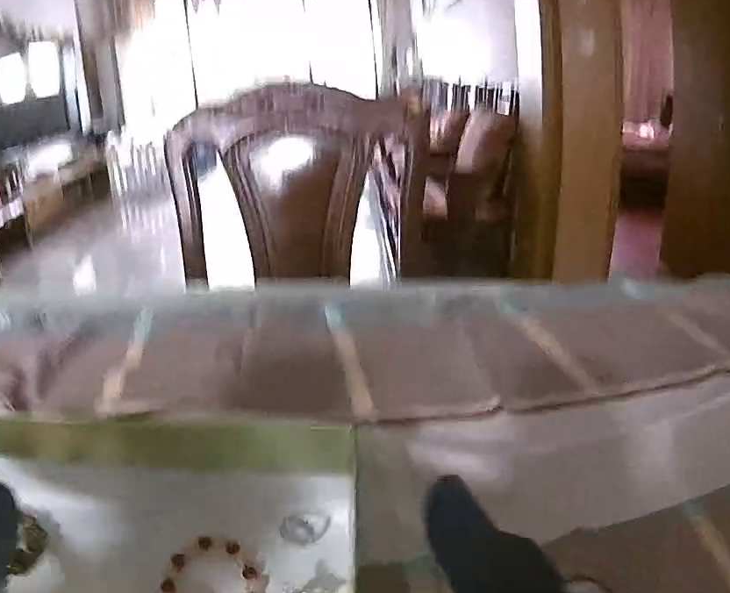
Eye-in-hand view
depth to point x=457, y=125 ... 293 centimetres
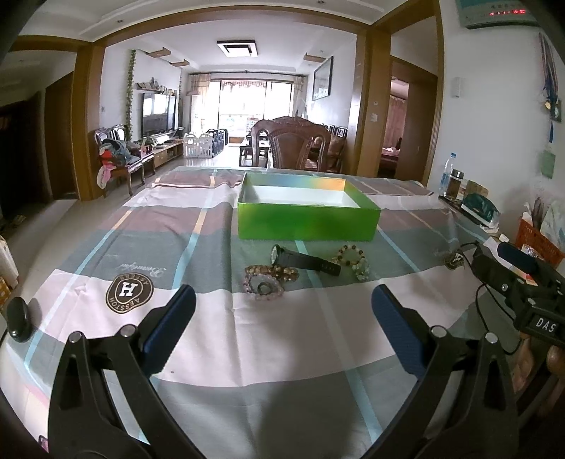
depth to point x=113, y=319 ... 19 centimetres
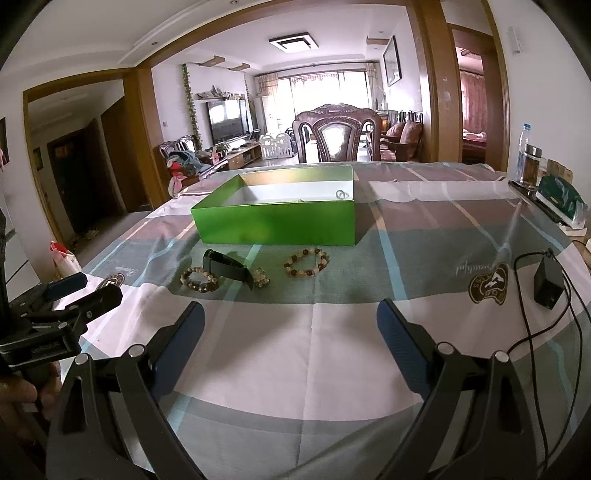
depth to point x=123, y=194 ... 329 centimetres
